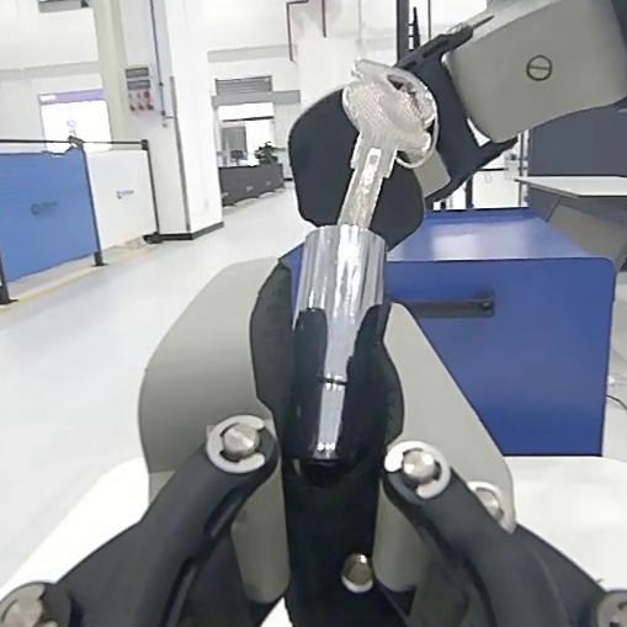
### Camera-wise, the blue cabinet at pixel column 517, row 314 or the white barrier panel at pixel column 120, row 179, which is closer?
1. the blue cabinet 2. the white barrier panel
1

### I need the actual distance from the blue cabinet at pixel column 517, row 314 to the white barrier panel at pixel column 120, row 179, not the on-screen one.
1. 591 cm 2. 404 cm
1

